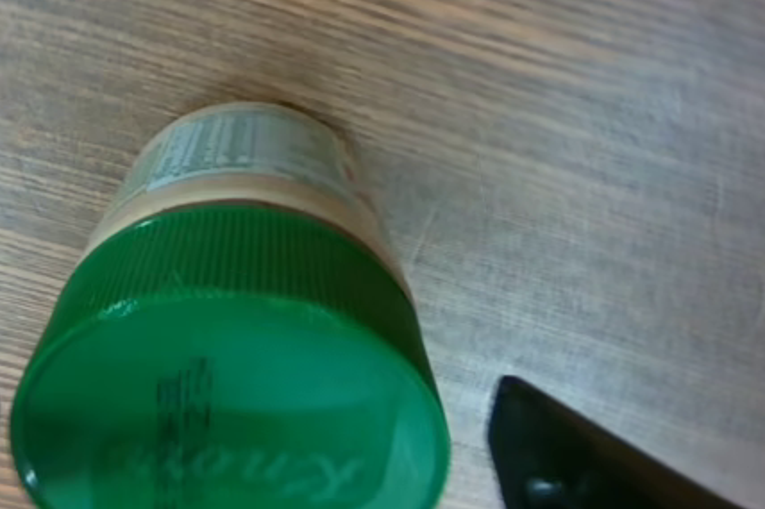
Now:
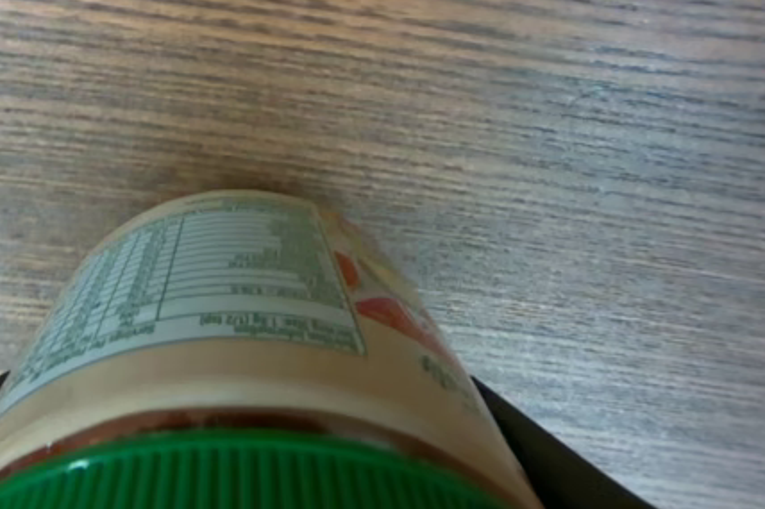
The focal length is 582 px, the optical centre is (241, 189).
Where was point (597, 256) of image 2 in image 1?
[471, 205]
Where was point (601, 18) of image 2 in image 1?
[492, 10]
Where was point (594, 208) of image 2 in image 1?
[472, 165]
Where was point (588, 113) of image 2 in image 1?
[475, 87]
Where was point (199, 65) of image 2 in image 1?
[167, 1]
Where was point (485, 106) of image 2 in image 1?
[391, 68]
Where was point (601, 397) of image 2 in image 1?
[463, 323]
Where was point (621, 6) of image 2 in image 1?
[509, 2]
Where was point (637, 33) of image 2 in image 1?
[520, 26]
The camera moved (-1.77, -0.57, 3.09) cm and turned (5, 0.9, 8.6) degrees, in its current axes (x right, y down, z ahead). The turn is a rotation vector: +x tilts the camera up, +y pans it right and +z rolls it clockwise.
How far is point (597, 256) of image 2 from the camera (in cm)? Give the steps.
In image 1: (471, 205)
Lens distortion: small
Corrected for the turn = (471, 205) rotated by (-5, -0.9, -8.6) degrees = (465, 222)
Disparity in x = 465 - 597 = -132 px
Pixels from centre = 465 - 241 = 224 px
Depth = (focal length * move right - pixels from centre * move ahead) / disparity = (582 * (-1.77) - 224 * 3.09) / (-132) = (-1030.14 - 692.16) / (-132) = -1722.3 / (-132) = 13.0 cm
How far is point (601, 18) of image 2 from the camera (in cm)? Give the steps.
In image 1: (492, 10)
Lens distortion: small
Corrected for the turn = (492, 10) rotated by (-5, -0.9, -8.6) degrees = (450, 32)
Disparity in x = 450 - 601 = -151 px
Pixels from centre = 450 - 241 = 209 px
Depth = (focal length * move right - pixels from centre * move ahead) / disparity = (582 * (-1.77) - 209 * 3.09) / (-151) = (-1030.14 - 645.81) / (-151) = -1675.95 / (-151) = 11.1 cm
